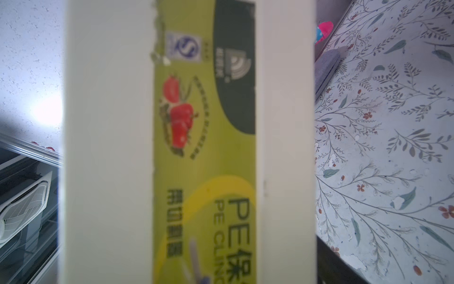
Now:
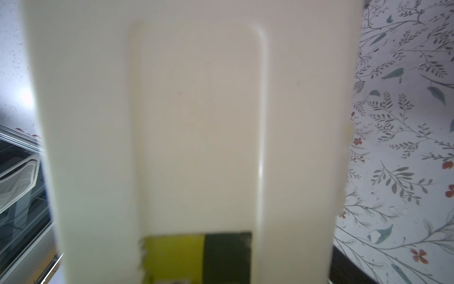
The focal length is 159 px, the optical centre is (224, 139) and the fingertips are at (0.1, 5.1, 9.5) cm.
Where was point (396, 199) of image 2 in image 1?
[416, 162]
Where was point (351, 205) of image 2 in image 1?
[369, 177]
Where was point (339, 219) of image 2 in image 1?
[358, 193]
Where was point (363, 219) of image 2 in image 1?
[383, 187]
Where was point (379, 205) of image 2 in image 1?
[399, 170]
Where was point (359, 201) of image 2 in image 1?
[377, 171]
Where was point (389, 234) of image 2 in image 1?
[413, 197]
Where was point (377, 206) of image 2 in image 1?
[396, 172]
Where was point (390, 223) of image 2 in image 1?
[413, 186]
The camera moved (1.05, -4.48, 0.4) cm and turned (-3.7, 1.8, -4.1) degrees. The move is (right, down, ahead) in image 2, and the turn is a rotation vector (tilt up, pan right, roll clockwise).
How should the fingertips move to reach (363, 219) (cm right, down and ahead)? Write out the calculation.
Match in image 1: (383, 187)
Lens distortion: small, but non-square pixels can throw off triangulation
Depth by eye ~ 23.8 cm
Right of the camera ~ 20.9 cm
Down from the camera ~ 11.2 cm
Offset = (right, down, depth) - fingertips = (20.9, 11.2, 23.8) - (0.1, 5.1, 9.5) = (20.8, 6.1, 14.3) cm
If I closed now, would that point be between the fingertips? no
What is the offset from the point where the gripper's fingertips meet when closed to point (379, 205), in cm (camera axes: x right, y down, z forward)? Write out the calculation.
Match in image 1: (399, 170)
Lens distortion: small, but non-square pixels can throw off triangulation
Depth by eye ~ 23.0 cm
Right of the camera ~ 22.5 cm
Down from the camera ~ 8.9 cm
Offset = (right, down, depth) - fingertips = (22.5, 8.9, 23.0) - (0.1, 5.1, 9.5) = (22.4, 3.8, 13.5) cm
If I closed now, would that point be between the fingertips? no
